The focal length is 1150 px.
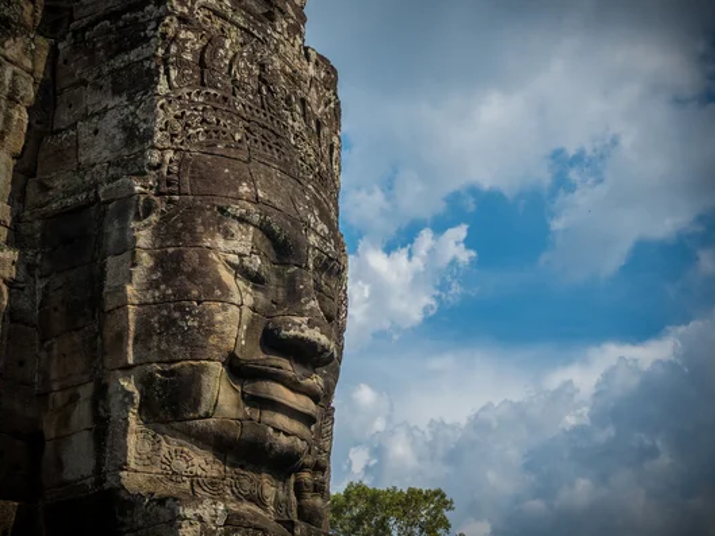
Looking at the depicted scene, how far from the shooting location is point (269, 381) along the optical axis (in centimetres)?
938

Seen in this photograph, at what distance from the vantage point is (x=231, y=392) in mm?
9141

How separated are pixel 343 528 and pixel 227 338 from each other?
63.0 feet

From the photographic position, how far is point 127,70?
10063 mm

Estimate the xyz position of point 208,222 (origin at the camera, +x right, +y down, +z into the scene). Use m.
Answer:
(-1.23, -0.38, 9.47)

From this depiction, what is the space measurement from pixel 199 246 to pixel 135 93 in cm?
157

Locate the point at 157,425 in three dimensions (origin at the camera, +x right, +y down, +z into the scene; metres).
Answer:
(-1.56, 1.23, 8.93)

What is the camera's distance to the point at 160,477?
8.82m

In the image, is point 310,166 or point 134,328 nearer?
point 134,328

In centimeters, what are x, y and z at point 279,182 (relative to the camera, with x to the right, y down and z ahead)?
(-70, -76, 1017)

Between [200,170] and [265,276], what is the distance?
105 centimetres

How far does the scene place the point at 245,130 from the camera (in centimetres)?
1011

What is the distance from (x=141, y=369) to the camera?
29.7 ft

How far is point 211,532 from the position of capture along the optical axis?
8500mm

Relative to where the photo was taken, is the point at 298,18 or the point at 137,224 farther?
the point at 298,18

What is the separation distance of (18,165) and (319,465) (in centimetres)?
393

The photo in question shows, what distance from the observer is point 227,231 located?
31.2 ft

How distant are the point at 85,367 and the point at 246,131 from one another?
8.17ft

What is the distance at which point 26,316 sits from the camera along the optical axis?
9.78 metres

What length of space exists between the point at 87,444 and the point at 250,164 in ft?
9.04

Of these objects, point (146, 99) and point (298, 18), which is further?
point (298, 18)
